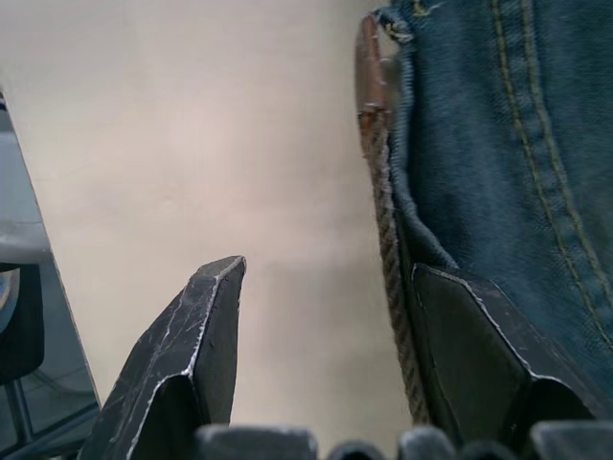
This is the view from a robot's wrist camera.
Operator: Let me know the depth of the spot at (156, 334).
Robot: About 6.5cm
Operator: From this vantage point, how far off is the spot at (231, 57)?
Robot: About 12.5cm
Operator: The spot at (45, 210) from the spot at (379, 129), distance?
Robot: About 11.5cm
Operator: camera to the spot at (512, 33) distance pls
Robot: About 10.2cm
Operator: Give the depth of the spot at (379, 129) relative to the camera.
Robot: About 9.1cm
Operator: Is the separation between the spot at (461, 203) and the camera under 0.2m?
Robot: Yes
